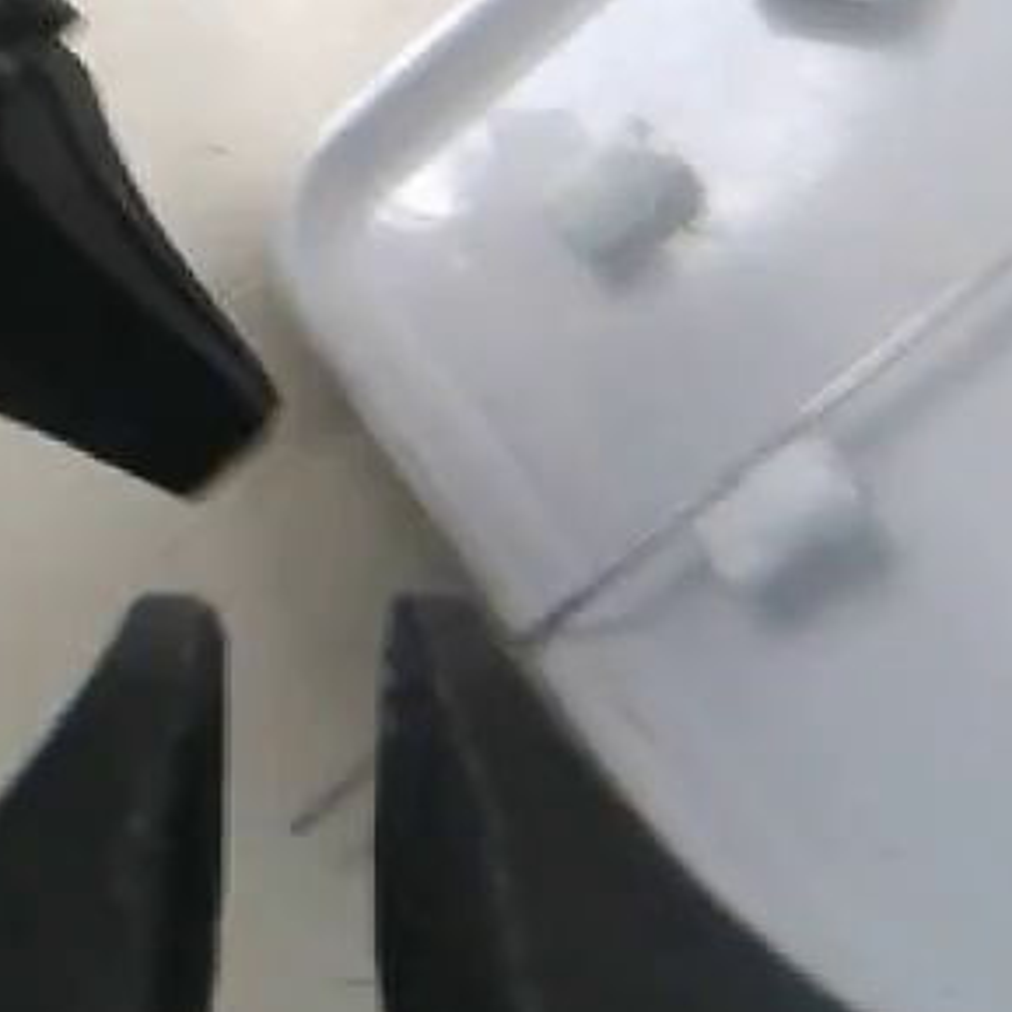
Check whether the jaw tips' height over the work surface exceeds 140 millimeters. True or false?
True.
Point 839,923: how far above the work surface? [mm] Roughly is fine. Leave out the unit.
0
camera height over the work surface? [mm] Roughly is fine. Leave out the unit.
317
